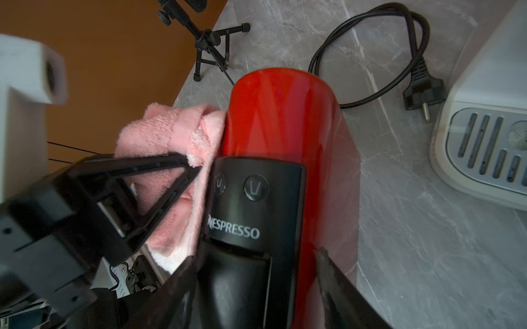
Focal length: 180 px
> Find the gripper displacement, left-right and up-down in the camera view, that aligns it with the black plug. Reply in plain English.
19.1 centimetres right and 5.8 centimetres up to line up with the black plug.
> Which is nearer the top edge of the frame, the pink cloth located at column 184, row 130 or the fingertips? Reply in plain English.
The pink cloth located at column 184, row 130 is closer to the top edge than the fingertips.
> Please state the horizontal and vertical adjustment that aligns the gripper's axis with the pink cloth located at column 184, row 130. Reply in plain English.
Needs 5.4 centimetres left and 4.7 centimetres up to point at the pink cloth.
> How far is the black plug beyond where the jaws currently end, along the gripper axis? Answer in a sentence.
It's 16.1 centimetres.
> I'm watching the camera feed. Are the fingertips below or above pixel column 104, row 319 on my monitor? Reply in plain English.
In the picture, the fingertips are above pixel column 104, row 319.
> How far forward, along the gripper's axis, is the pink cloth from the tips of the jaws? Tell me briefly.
Around 6.4 centimetres forward.
